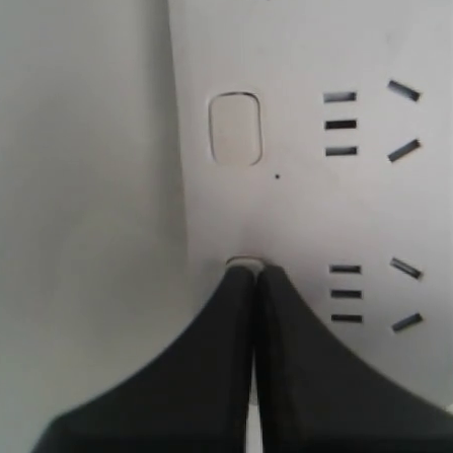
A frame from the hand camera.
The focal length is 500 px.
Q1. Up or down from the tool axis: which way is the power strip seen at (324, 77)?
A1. Up.

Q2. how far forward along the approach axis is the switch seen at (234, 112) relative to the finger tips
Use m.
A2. About 0.019 m.

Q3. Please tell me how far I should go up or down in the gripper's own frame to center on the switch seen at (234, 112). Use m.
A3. Up by 0.047 m.

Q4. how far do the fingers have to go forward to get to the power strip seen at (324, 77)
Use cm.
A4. About 1.6 cm.

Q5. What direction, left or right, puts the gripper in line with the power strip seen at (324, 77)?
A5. Right.

